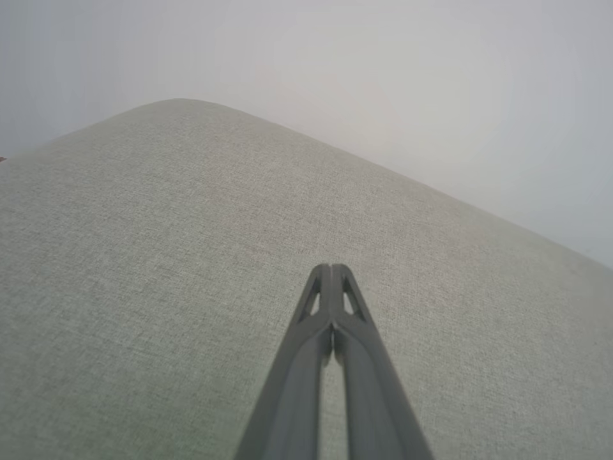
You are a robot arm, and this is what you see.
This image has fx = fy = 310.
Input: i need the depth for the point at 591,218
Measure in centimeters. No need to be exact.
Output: about 63 cm
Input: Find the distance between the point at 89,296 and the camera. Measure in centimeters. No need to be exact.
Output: about 20 cm
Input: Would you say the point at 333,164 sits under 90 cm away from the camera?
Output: yes
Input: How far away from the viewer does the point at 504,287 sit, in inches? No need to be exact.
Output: about 12 in
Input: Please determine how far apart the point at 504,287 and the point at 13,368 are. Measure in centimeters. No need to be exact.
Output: about 37 cm
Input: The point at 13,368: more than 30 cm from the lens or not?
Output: no
